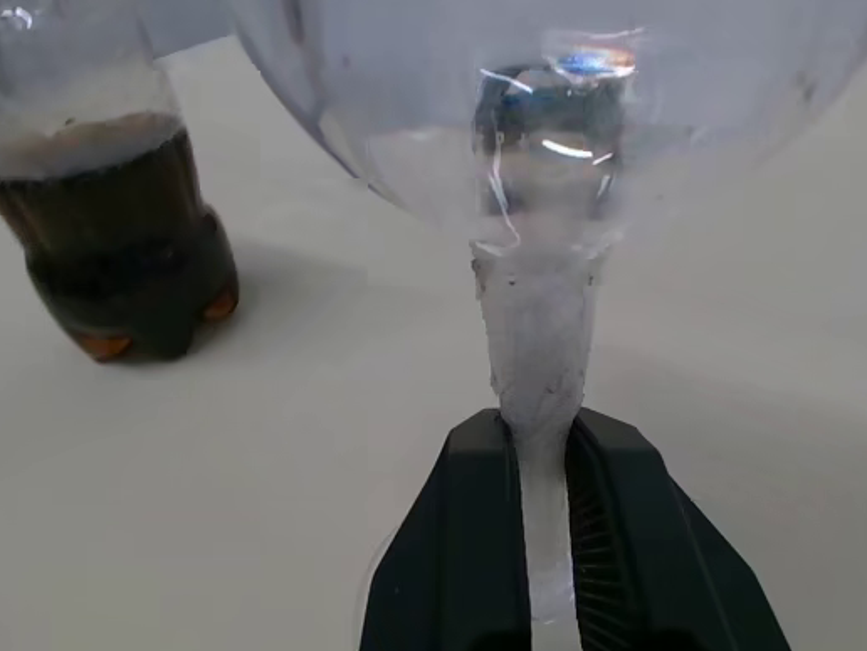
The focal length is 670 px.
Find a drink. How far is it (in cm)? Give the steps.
Location: (130, 258)
Endpoints: (69, 121), (158, 357)
Apparent span = √((158 - 69)² + (357 - 121)²) = 252 px
Actual span ≈ 7.5 cm
Distance from the camera = focal length × actual span / apparent span = 670 × 7.5 / 252 = 19.9 cm
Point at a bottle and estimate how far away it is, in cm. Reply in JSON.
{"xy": [59, 110], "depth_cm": 18.4}
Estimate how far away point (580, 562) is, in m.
0.079
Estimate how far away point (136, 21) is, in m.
0.195
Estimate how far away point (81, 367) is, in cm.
23.2
